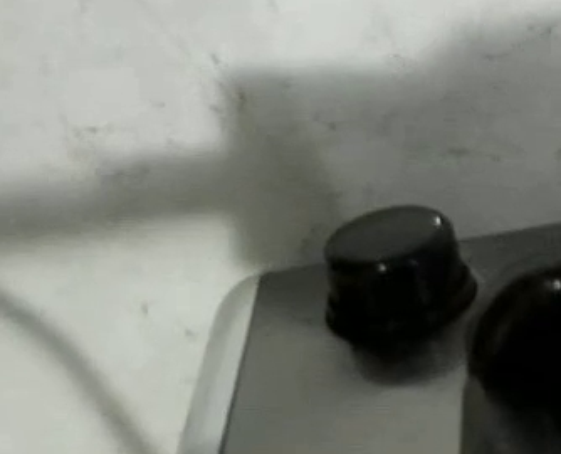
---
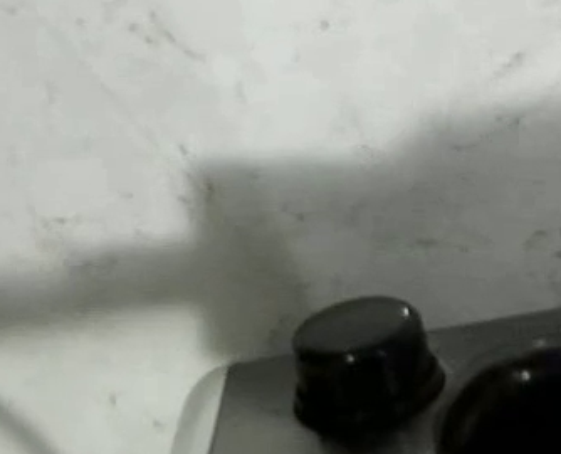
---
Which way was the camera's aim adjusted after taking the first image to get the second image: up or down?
Up
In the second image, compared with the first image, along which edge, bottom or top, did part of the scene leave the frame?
Bottom
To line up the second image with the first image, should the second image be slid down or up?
Up
